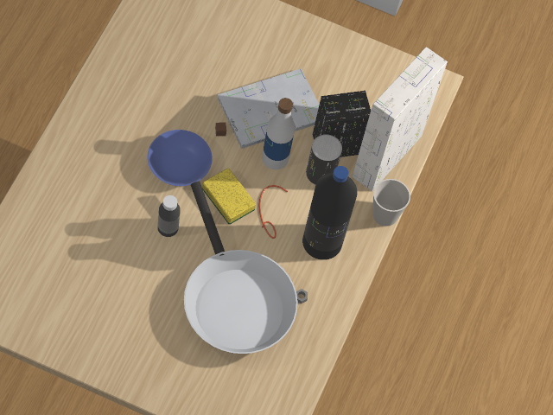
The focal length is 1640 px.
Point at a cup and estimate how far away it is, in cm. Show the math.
Location: (390, 201)
Edges: (390, 225), (392, 179)
Span in pixels = √((392 - 390)² + (225 - 179)²) = 46 px
Actual span ≈ 10.1 cm
Depth = focal length × actual span / span in pixels = 1640 × 10.1 / 46 = 360.1 cm
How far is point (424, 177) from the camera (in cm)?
469.3
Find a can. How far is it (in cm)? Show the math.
Location: (323, 156)
Edges: (310, 156), (338, 163)
Span in pixels = √((338 - 310)² + (163 - 156)²) = 29 px
Actual span ≈ 6.4 cm
Depth = focal length × actual span / span in pixels = 1640 × 6.4 / 29 = 361.9 cm
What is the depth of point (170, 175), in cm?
360.8
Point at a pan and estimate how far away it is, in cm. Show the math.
Location: (238, 295)
Edges: (185, 311), (247, 250)
Span in pixels = √((247 - 185)² + (311 - 250)²) = 87 px
Actual span ≈ 19.2 cm
Depth = focal length × actual span / span in pixels = 1640 × 19.2 / 87 = 361.9 cm
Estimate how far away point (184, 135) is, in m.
3.634
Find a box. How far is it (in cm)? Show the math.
Location: (344, 119)
Edges: (317, 115), (365, 126)
Span in pixels = √((365 - 317)² + (126 - 115)²) = 49 px
Actual span ≈ 10.9 cm
Depth = focal length × actual span / span in pixels = 1640 × 10.9 / 49 = 364.8 cm
